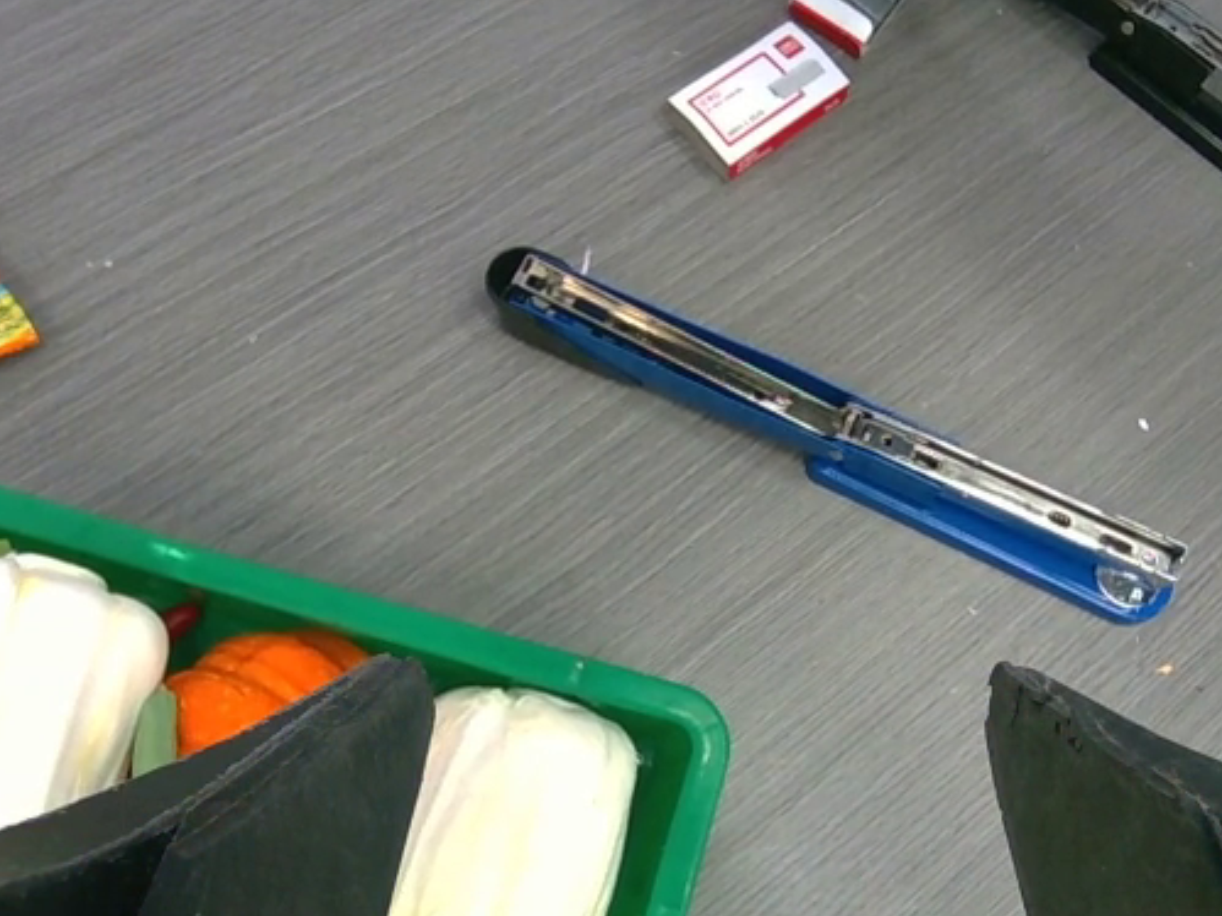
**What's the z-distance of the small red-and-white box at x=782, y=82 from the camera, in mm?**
~397 mm

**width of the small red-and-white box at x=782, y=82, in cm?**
~4.2 cm

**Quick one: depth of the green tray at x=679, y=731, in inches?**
~11.4 in

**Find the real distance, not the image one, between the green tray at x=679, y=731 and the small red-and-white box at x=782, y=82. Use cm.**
~27.5 cm

